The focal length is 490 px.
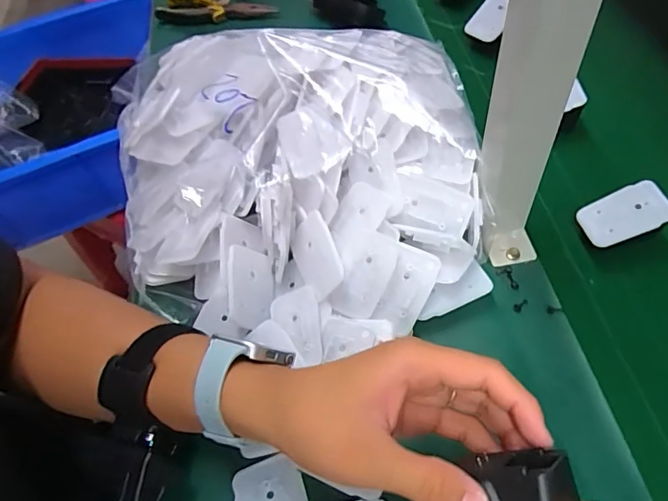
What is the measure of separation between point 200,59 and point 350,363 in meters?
0.35

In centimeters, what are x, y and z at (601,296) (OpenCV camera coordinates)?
(22.3, 3.8, 38.7)

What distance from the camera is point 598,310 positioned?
0.38 metres

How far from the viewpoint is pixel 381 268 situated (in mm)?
381

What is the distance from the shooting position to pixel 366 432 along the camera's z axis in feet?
0.75

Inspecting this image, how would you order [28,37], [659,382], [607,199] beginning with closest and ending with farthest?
[659,382] < [607,199] < [28,37]

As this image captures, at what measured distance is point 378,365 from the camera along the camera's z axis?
0.25 metres

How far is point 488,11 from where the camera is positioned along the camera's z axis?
1.914 ft

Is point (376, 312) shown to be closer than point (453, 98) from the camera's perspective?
Yes

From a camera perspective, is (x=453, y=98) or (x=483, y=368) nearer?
(x=483, y=368)

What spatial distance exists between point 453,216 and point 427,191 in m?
0.03

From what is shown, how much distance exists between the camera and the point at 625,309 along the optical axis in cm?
37.6

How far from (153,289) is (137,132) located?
155 millimetres

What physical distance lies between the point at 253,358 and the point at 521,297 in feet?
0.74

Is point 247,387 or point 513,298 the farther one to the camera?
point 513,298

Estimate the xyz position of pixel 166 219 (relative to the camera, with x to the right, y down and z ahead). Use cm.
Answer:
(-14.4, -2.6, 44.5)

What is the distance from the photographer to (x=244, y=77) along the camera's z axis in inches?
18.41

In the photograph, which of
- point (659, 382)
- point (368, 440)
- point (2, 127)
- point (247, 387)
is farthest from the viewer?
point (2, 127)

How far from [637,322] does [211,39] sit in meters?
0.46

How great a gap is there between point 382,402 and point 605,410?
190 millimetres

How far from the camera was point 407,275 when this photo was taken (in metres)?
0.38

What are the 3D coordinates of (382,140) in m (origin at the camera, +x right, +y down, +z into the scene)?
(0.043, -0.091, 0.416)

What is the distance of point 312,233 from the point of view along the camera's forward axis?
1.316ft
